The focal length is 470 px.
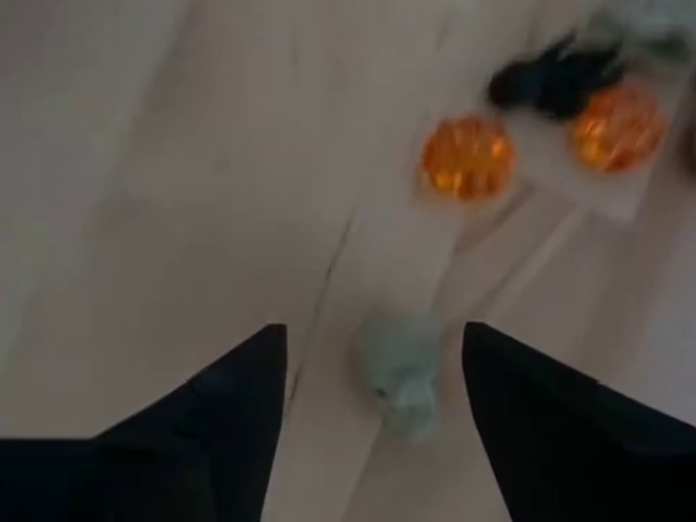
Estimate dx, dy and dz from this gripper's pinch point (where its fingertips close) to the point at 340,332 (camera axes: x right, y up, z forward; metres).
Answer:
(-0.007, 0.000, 0.017)

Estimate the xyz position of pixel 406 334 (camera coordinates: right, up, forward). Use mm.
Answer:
(16, -20, 129)

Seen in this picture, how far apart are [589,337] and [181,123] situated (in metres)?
0.126

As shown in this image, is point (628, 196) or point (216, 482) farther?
point (628, 196)

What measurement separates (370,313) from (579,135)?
0.077m

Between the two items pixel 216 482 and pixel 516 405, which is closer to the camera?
pixel 216 482

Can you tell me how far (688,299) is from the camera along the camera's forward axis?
0.468 feet

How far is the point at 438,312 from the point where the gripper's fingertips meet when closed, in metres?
0.029

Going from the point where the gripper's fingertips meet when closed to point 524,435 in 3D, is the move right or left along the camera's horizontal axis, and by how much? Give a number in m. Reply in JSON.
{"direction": "right", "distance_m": 0.024}

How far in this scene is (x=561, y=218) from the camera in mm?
136

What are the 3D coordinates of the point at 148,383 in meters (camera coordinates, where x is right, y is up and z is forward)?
(-0.051, -0.031, 0.118)

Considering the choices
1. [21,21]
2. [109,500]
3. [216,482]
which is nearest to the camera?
[109,500]

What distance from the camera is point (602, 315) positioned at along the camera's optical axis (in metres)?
0.138

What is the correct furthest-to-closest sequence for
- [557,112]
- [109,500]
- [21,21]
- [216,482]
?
[557,112], [21,21], [216,482], [109,500]

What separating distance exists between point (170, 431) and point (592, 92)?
5.29 inches

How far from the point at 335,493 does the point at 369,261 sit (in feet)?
0.205

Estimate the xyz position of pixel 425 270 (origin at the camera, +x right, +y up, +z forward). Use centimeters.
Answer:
(2.1, -0.3, 13.0)

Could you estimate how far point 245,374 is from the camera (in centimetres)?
7.9

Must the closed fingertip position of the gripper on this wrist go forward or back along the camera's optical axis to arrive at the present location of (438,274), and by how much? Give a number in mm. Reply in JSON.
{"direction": "forward", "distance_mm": 21}

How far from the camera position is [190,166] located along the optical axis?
0.393ft

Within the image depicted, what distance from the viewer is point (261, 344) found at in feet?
0.311

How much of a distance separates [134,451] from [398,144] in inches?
4.14

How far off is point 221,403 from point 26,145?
0.296 ft

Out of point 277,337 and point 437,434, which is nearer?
point 277,337

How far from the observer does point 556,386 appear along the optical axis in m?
0.076

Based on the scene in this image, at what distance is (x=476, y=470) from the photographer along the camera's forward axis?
13.2cm

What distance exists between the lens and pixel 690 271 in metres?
0.143
